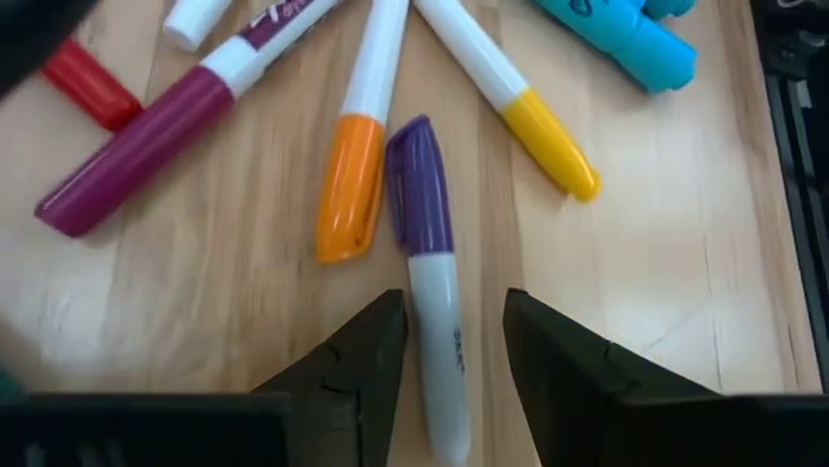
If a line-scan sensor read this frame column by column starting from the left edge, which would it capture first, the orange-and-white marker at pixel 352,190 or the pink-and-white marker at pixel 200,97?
the pink-and-white marker
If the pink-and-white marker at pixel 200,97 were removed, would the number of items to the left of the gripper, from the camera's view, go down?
yes
